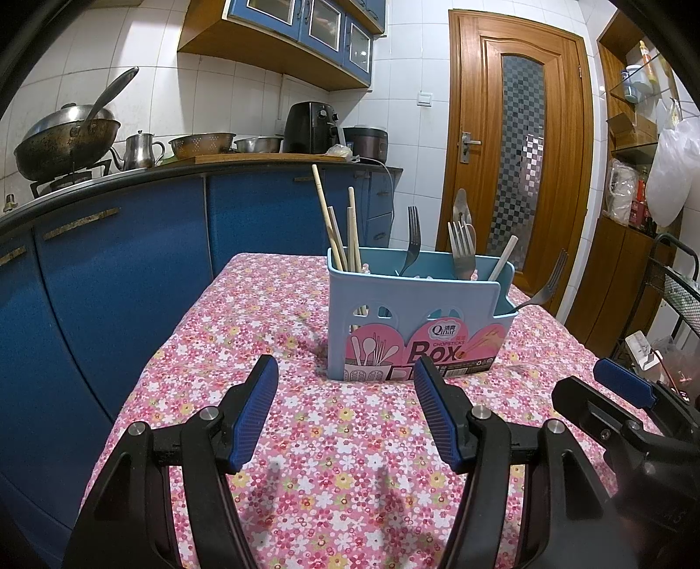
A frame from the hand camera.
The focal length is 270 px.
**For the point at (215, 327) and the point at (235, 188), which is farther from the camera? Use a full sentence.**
Ranking the point at (215, 327) and the point at (235, 188) by depth, the farther comes out as the point at (235, 188).

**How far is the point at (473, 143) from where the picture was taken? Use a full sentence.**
The distance from the camera to the point at (473, 143) is 118.7 cm.

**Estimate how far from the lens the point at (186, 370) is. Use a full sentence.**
The range from the camera to the point at (186, 370) is 22.8 cm.

